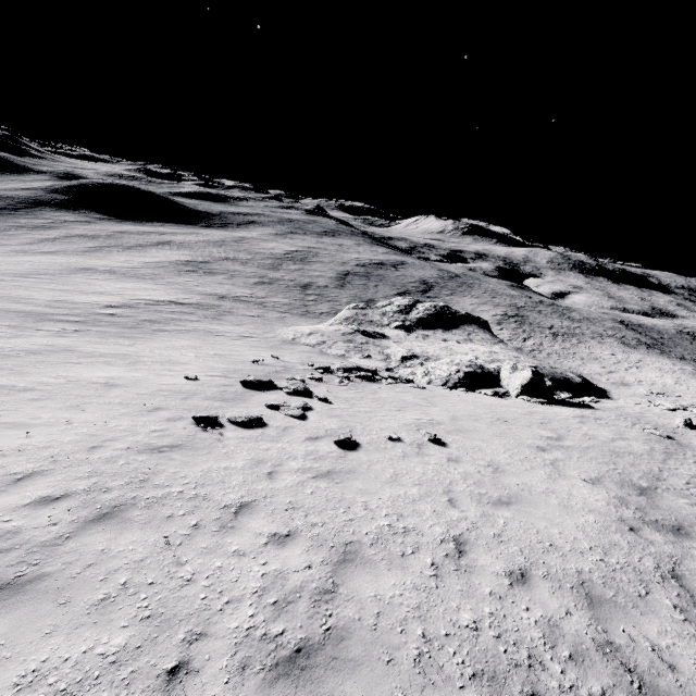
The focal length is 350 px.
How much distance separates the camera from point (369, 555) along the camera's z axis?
5.92 m

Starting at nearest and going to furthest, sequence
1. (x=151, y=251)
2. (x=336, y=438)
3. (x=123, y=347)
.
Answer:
(x=336, y=438), (x=123, y=347), (x=151, y=251)

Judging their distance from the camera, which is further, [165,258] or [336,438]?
[165,258]

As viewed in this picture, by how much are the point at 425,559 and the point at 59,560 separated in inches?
219

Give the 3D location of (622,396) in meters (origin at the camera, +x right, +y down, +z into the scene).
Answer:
(23.03, 4.06, 29.19)

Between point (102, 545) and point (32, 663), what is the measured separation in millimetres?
1673

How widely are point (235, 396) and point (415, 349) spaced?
21.6 m

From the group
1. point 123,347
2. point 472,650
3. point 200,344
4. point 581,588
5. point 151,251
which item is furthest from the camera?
point 151,251

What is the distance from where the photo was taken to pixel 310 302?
52719 millimetres

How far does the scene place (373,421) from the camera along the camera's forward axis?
40.5 ft

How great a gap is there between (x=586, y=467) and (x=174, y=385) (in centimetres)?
1460

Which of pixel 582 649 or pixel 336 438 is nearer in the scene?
pixel 582 649

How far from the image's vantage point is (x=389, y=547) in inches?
243

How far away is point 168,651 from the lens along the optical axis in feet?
13.2

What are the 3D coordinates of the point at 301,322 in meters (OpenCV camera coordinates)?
(-5.37, -2.97, 40.44)

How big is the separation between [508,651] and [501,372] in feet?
67.2

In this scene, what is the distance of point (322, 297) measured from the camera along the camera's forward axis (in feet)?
188

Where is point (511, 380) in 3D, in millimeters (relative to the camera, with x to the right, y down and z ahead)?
(10376, 2034, 22062)

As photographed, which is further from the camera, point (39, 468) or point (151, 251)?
point (151, 251)

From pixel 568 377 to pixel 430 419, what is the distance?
20.7m

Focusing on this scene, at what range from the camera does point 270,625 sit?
4.49 metres

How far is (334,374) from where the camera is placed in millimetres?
20578

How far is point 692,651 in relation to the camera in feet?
16.8
